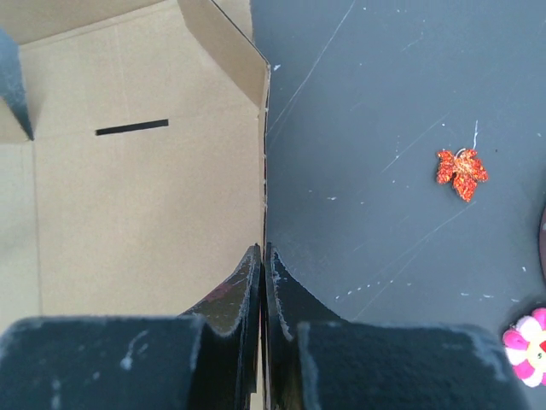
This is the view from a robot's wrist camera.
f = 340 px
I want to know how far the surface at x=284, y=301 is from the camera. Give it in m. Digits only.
0.087
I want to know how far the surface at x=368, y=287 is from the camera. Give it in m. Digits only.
0.276
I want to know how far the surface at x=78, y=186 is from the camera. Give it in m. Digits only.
0.238
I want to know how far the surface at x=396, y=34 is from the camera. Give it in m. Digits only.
0.275
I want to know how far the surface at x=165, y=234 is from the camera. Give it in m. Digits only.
0.239
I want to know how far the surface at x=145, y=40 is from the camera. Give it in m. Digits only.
0.230
